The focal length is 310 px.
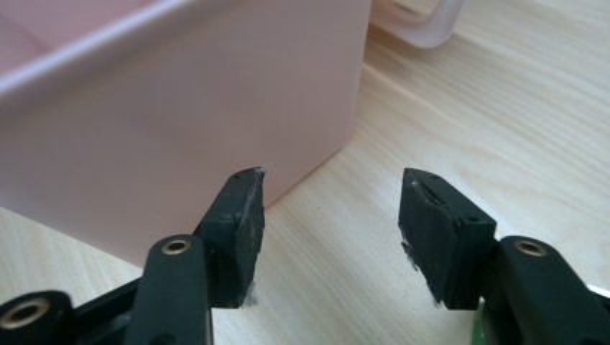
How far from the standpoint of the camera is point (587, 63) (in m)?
0.23

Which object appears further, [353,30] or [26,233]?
[26,233]

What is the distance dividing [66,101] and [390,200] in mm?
157

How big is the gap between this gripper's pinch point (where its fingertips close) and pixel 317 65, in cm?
5.9

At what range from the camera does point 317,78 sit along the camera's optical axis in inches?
5.18

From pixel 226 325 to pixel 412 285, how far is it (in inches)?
3.74

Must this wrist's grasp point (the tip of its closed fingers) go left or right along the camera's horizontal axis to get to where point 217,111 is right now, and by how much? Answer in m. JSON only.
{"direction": "left", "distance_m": 0.035}

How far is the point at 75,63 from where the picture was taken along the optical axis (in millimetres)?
65

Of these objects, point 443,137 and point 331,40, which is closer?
point 331,40

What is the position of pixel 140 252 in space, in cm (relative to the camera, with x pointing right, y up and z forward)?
(-6.4, -3.1, 12.1)

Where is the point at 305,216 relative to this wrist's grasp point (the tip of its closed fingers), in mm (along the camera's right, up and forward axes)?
(-8, -17, 68)

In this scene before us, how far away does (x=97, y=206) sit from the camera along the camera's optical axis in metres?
0.10

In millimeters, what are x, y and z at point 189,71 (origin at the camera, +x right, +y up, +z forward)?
(-29, 26, 80)

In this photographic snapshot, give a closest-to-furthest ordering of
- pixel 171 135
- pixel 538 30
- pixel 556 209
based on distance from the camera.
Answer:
pixel 171 135, pixel 556 209, pixel 538 30

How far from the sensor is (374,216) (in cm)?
17.7

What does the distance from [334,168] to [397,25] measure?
0.12m

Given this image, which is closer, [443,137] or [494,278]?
[494,278]

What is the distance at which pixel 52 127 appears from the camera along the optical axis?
0.229ft

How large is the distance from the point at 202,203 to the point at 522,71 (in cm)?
24.1

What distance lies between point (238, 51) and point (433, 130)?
158 mm

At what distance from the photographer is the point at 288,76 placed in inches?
4.57

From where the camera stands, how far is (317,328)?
0.494 feet

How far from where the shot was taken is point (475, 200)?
17.8 centimetres

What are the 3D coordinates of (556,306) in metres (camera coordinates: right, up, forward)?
(0.042, -0.022, 0.052)

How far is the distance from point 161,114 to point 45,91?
24mm

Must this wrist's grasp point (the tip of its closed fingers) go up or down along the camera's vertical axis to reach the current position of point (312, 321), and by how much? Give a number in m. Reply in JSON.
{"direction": "down", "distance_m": 0.064}

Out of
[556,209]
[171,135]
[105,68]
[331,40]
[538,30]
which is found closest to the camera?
[105,68]
